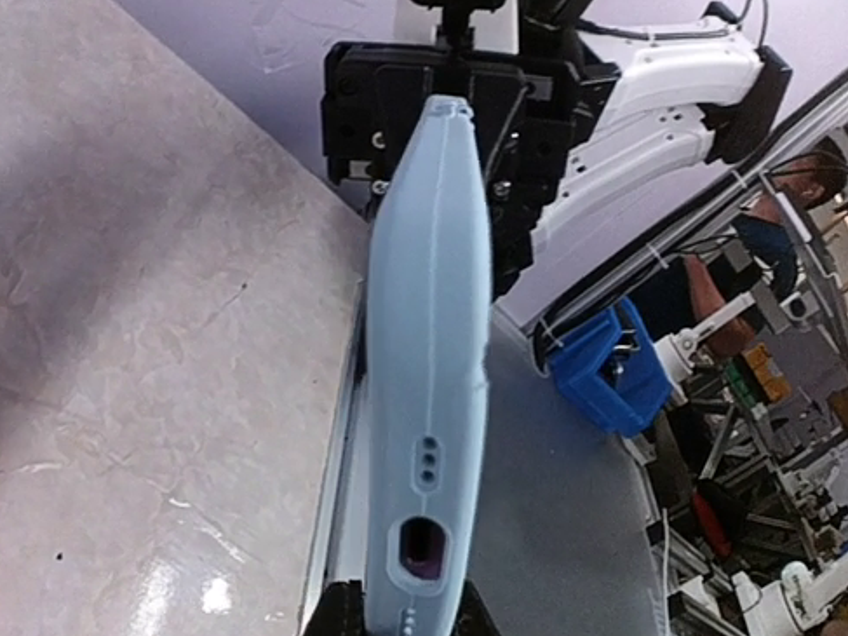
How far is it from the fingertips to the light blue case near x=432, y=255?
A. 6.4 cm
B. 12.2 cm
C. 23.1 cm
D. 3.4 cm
A
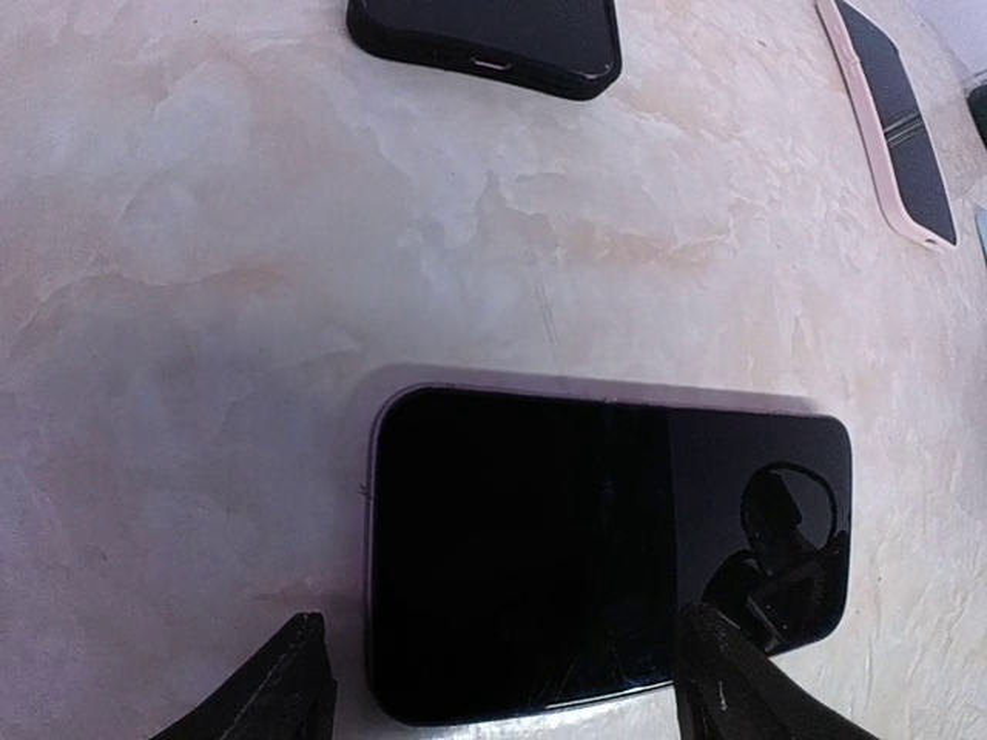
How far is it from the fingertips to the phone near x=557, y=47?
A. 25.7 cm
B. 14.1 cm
B
